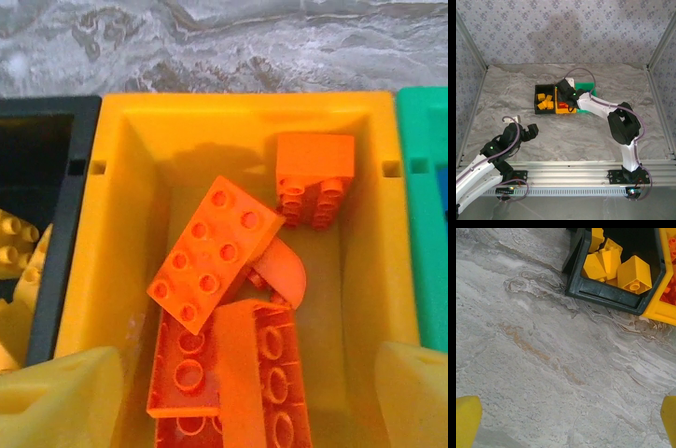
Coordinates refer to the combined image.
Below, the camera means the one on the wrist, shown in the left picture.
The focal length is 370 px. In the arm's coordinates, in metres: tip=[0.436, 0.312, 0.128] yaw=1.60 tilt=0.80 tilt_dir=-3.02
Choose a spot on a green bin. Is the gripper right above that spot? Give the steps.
Green bin: pixel (421, 234)
Where the gripper would land: (261, 361)
Error right in the image ~ 0.057 m
Error up in the image ~ 0.039 m
Image right, in the arm's axes = (cos(yaw), sin(yaw)) = (cos(1.60), sin(1.60)) = (-0.029, 1.000)
Image up, in the arm's axes = (-sin(yaw), cos(yaw)) = (-1.000, -0.029)
Move = error right * image right + error up * image up = 0.057 * (-0.029, 1.000) + 0.039 * (-1.000, -0.029) = (-0.041, 0.056) m
Goal = tip + move = (0.436, 0.312) + (-0.041, 0.056) = (0.395, 0.368) m
Length of the move = sqrt((-0.041)**2 + 0.056**2) = 0.069 m
Lined up (within 0.02 m)? 0.069 >= 0.02, so no
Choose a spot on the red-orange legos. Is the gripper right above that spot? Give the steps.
Red-orange legos: pixel (217, 253)
Where the gripper would land: (261, 361)
Error right in the image ~ -0.017 m
Error up in the image ~ 0.042 m
Image right, in the arm's axes = (cos(yaw), sin(yaw)) = (cos(1.60), sin(1.60)) = (-0.029, 1.000)
Image up, in the arm's axes = (-sin(yaw), cos(yaw)) = (-1.000, -0.029)
Move = error right * image right + error up * image up = -0.017 * (-0.029, 1.000) + 0.042 * (-1.000, -0.029) = (-0.042, -0.018) m
Goal = tip + move = (0.436, 0.312) + (-0.042, -0.018) = (0.394, 0.294) m
Length of the move = sqrt((-0.042)**2 + (-0.018)**2) = 0.046 m
Lined up (within 0.02 m)? 0.046 >= 0.02, so no
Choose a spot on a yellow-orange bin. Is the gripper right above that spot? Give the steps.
Yellow-orange bin: pixel (123, 234)
Where the gripper would land: (261, 361)
Error right in the image ~ -0.055 m
Error up in the image ~ 0.051 m
Image right, in the arm's axes = (cos(yaw), sin(yaw)) = (cos(1.60), sin(1.60)) = (-0.029, 1.000)
Image up, in the arm's axes = (-sin(yaw), cos(yaw)) = (-1.000, -0.029)
Move = error right * image right + error up * image up = -0.055 * (-0.029, 1.000) + 0.051 * (-1.000, -0.029) = (-0.049, -0.056) m
Goal = tip + move = (0.436, 0.312) + (-0.049, -0.056) = (0.387, 0.256) m
Length of the move = sqrt((-0.049)**2 + (-0.056)**2) = 0.074 m
Lined up (within 0.02 m)? 0.074 >= 0.02, so no
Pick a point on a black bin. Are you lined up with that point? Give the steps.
Black bin: pixel (58, 122)
Where the gripper would land: (261, 361)
Error right in the image ~ -0.083 m
Error up in the image ~ 0.098 m
Image right, in the arm's axes = (cos(yaw), sin(yaw)) = (cos(1.60), sin(1.60)) = (-0.029, 1.000)
Image up, in the arm's axes = (-sin(yaw), cos(yaw)) = (-1.000, -0.029)
Move = error right * image right + error up * image up = -0.083 * (-0.029, 1.000) + 0.098 * (-1.000, -0.029) = (-0.096, -0.086) m
Goal = tip + move = (0.436, 0.312) + (-0.096, -0.086) = (0.340, 0.226) m
Length of the move = sqrt((-0.096)**2 + (-0.086)**2) = 0.129 m
Lined up (within 0.02 m)? 0.129 >= 0.02, so no
